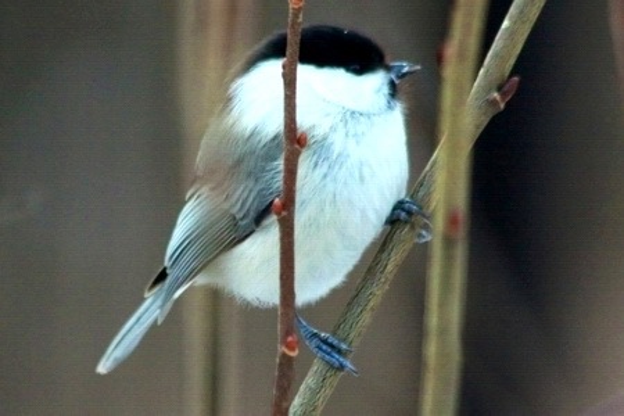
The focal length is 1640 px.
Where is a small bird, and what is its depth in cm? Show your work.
Position in the image: (254, 180)
Opposite edges: (107, 372), (382, 50)
Span in pixels = sqrt((382 - 107)**2 + (372 - 50)**2) = 423 px
Physical span ~ 10.5 cm
Distance = focal length * physical span / span in pixels = 1640 * 10.5 / 423 = 40.7 cm
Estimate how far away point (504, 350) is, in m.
0.574
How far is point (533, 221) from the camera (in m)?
0.578
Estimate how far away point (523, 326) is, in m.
0.568
